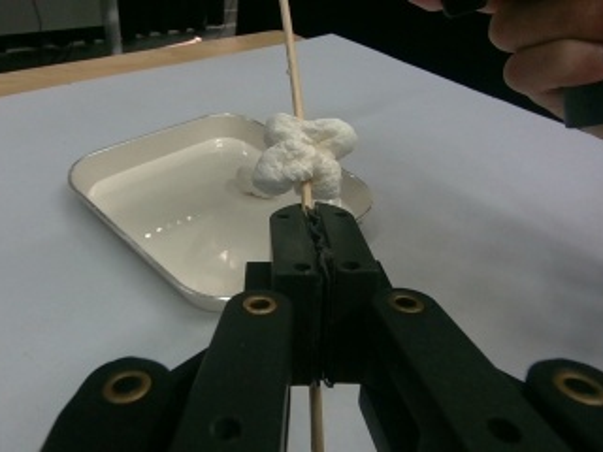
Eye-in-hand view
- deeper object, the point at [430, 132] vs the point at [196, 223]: point at [430, 132]
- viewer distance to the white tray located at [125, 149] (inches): 10.5
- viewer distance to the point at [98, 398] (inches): 2.0
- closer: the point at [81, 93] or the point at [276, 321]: point at [276, 321]
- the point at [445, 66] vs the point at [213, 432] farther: point at [445, 66]
